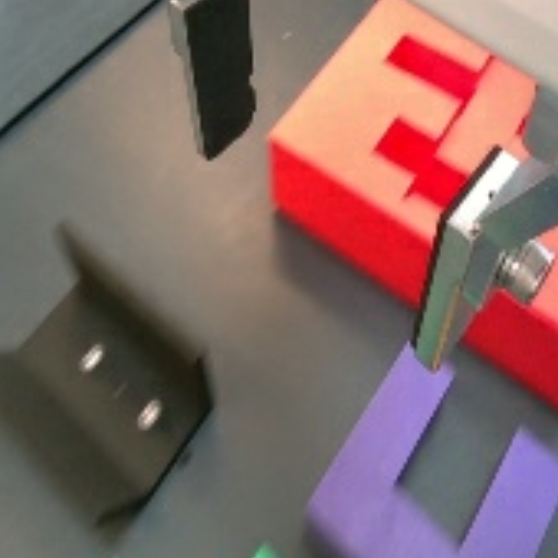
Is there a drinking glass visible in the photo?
No, there is no drinking glass visible in the photo.

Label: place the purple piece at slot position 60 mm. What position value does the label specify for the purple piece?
The label specifies a position of 60 mm.

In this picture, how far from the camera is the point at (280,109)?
0.442 meters

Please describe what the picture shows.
The picture shows two gripper fingers above a dark grey surface on which there are a red block with recessed slots, a purple U-shaped piece and a black bracket fastened with two screws.

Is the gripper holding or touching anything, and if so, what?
One of its fingers appears to be at the tip of a purple U-shaped piece, but nothing is clearly gripped between the fingers.

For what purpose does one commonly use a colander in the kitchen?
A colander is commonly used to drain water from foods such as pasta or washed vegetables.

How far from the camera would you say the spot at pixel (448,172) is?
0.351 meters

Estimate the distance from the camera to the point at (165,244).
0.377 meters

